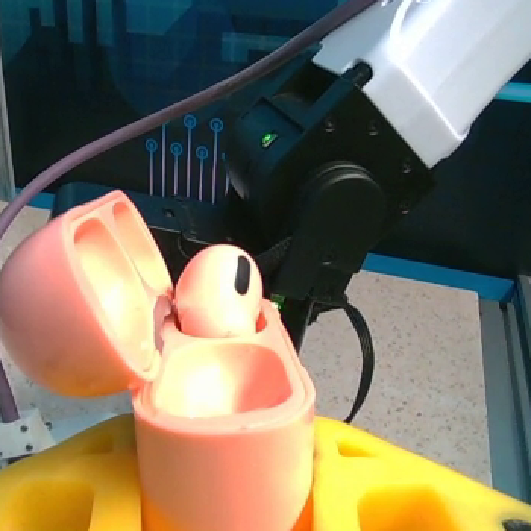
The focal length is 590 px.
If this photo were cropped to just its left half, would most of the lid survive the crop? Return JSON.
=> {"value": "yes"}
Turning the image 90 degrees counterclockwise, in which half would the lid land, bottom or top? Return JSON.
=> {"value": "bottom"}
